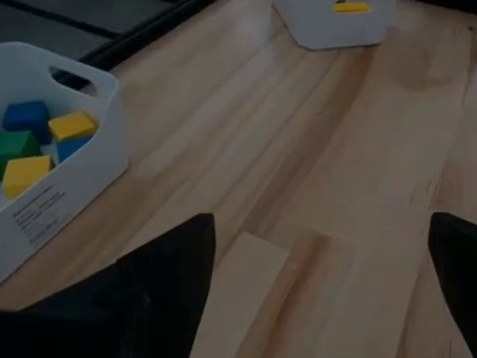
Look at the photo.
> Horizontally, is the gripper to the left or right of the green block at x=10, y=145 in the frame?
right
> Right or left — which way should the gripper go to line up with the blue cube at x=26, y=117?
left
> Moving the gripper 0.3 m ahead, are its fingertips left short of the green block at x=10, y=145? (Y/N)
N.
